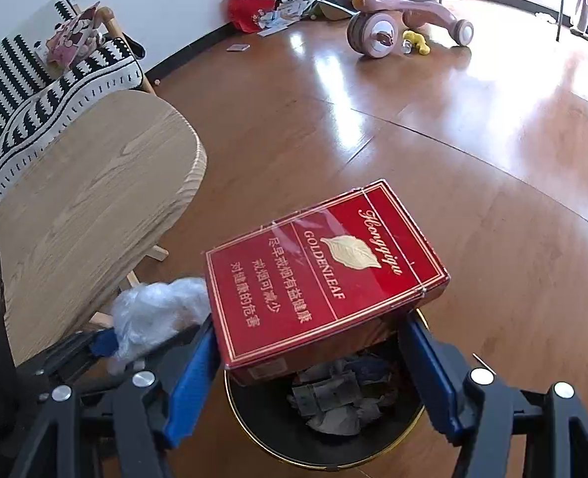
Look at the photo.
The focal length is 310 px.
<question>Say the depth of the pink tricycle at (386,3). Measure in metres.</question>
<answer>0.941</answer>
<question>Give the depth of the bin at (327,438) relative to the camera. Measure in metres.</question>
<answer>0.408</answer>
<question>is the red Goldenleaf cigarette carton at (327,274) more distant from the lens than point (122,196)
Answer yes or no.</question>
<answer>No.</answer>
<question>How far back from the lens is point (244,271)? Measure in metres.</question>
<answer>0.115</answer>
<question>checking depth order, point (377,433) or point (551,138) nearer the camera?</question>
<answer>point (377,433)</answer>
